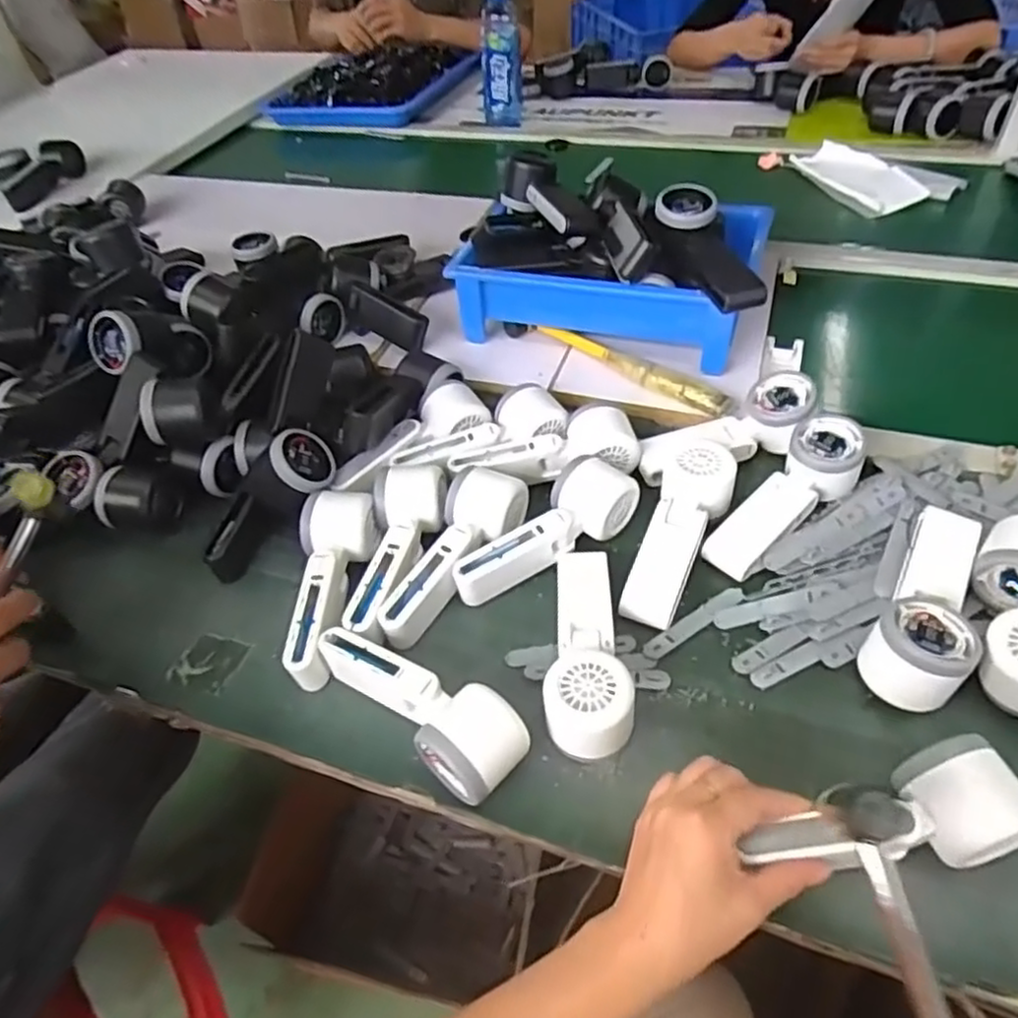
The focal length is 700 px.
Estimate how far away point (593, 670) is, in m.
0.473
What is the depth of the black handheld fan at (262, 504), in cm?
60.7
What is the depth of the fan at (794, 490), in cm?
57.8
